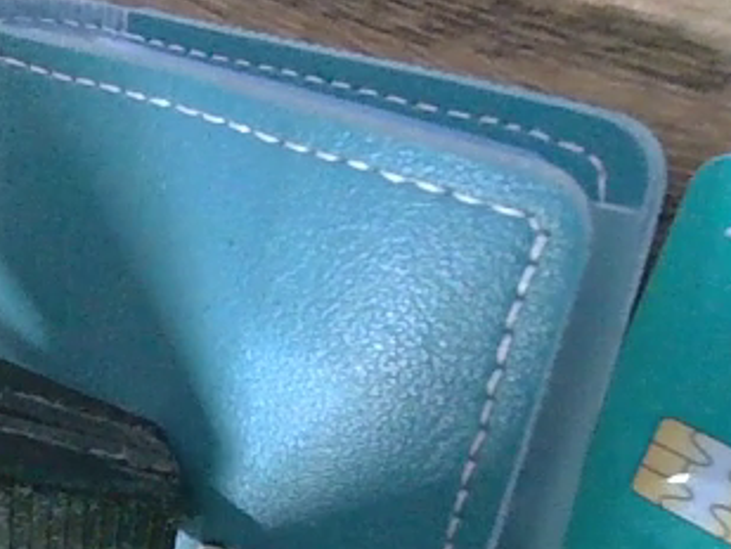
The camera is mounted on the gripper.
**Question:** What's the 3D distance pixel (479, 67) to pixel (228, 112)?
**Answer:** 0.9 inches

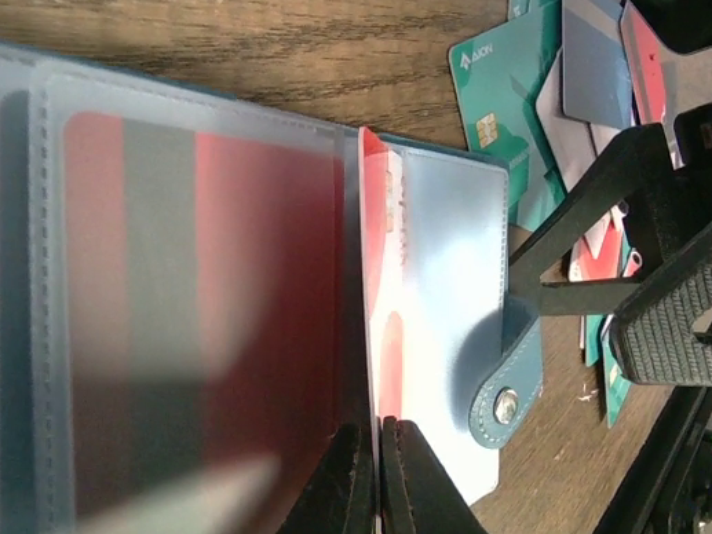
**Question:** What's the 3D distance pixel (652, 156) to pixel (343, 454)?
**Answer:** 5.9 inches

